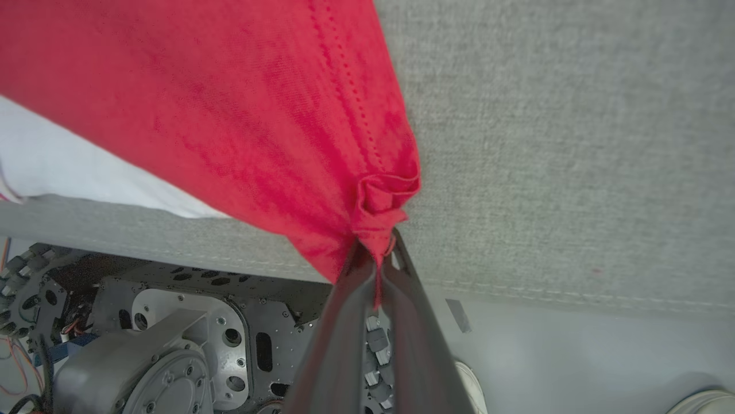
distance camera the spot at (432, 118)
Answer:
8.8 centimetres
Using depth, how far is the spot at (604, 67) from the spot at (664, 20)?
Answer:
1.7 centimetres
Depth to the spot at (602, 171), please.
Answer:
8.7 centimetres
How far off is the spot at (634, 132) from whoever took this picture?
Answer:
8.2 centimetres
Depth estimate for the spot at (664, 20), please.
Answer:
6.9 centimetres
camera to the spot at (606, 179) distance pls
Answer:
8.6 centimetres
